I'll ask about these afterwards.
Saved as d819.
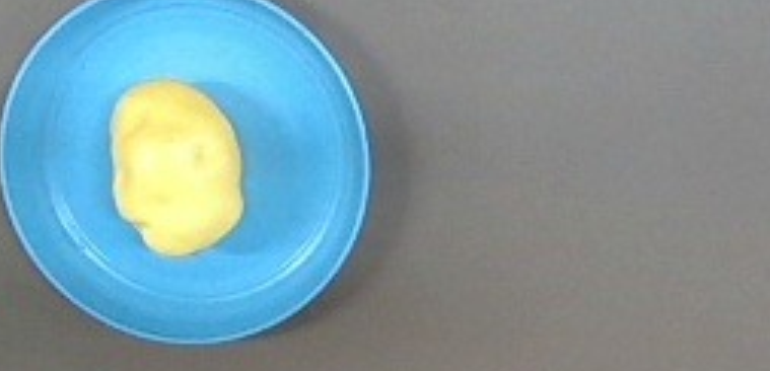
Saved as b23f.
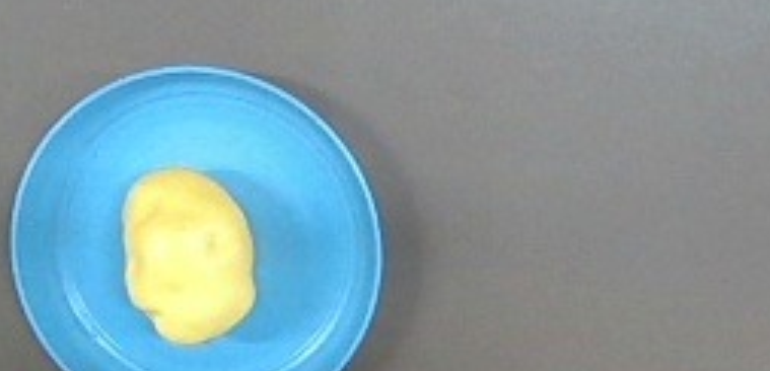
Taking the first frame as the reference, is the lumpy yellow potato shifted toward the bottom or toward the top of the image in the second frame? Toward the bottom.
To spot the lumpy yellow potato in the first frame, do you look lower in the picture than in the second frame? No.
